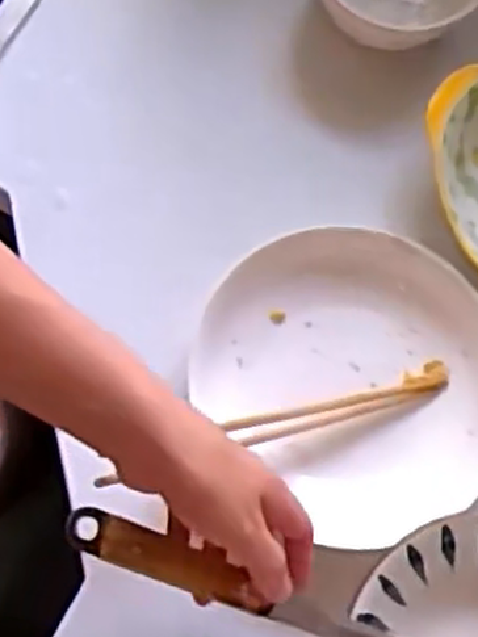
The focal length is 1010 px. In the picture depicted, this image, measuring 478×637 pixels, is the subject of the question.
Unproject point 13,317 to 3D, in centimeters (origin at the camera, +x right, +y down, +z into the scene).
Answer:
(-10.7, -0.1, 47.2)

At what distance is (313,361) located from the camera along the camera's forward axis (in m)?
0.698

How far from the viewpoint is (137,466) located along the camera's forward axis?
0.502 metres

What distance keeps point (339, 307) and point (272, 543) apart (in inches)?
8.55

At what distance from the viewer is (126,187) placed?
733 millimetres

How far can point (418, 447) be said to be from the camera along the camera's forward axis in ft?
2.231

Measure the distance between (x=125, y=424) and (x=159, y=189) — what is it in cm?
28.6

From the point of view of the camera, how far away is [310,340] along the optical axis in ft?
2.288

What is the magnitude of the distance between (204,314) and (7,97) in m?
0.223

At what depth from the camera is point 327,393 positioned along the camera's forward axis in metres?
0.696

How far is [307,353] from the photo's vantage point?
0.698 m

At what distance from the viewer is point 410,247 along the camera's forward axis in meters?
0.683

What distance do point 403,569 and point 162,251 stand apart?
264 millimetres

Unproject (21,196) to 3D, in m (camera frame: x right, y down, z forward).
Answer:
(-0.157, -0.088, 0.714)

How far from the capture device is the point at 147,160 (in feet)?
2.436

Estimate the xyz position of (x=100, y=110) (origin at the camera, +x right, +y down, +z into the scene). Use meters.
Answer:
(-0.105, -0.157, 0.747)

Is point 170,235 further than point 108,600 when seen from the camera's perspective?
Yes

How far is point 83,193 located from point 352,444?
0.259 metres

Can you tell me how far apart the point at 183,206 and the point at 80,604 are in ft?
0.924
